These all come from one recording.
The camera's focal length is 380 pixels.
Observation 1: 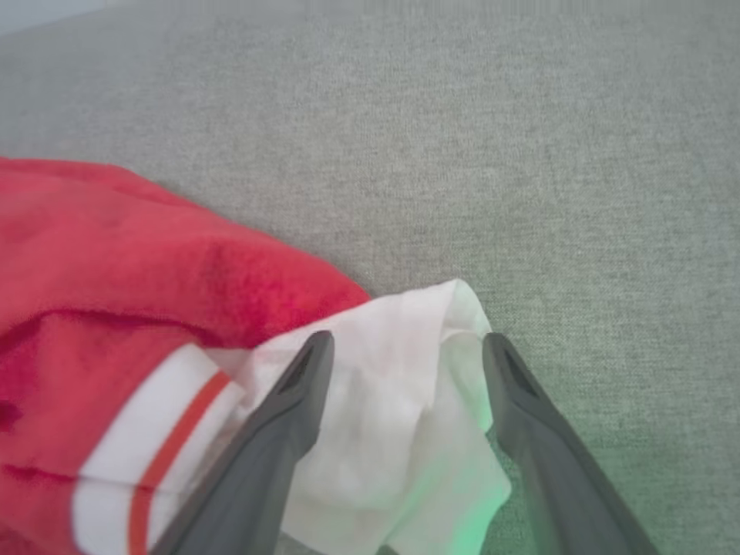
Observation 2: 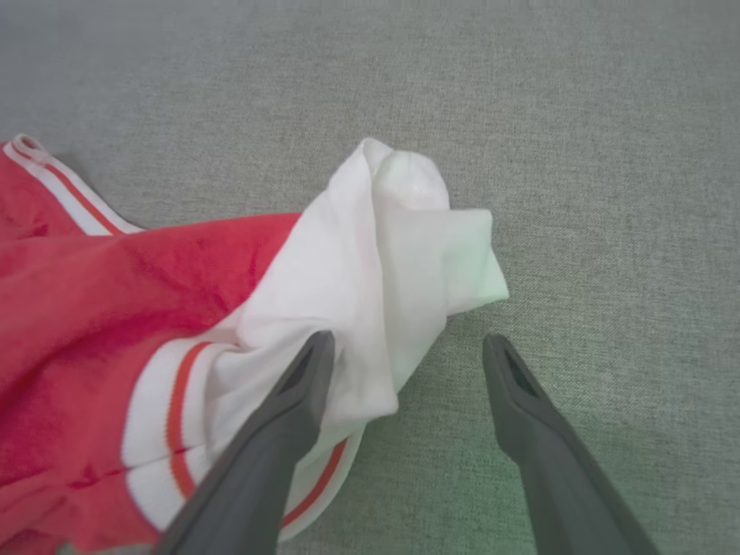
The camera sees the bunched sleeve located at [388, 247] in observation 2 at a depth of 11.3 cm.
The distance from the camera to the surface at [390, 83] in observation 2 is 19.1 cm.
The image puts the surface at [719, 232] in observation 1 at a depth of 12.4 cm.
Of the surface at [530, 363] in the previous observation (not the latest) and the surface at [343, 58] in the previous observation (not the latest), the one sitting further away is the surface at [343, 58] in the previous observation (not the latest).
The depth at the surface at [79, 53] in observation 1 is 25.1 cm.
